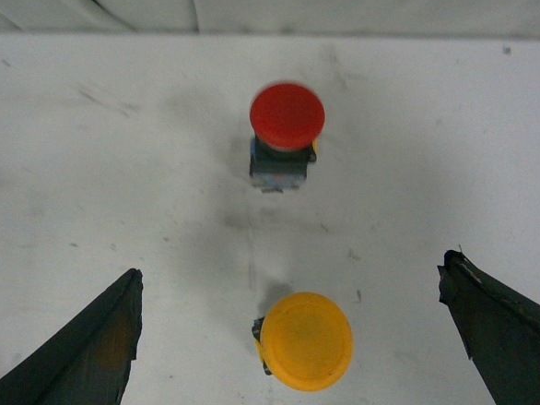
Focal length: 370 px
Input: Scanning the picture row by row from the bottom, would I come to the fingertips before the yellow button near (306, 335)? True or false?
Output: False
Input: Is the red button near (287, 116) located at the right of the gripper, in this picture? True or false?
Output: True
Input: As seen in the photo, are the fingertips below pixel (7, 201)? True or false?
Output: True
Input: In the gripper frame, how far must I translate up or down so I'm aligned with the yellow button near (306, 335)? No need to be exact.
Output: 6 centimeters down
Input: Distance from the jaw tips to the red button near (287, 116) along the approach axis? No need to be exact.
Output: 10 centimeters
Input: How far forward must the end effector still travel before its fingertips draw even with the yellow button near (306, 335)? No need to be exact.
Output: 2 centimeters
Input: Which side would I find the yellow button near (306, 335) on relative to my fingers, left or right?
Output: Right
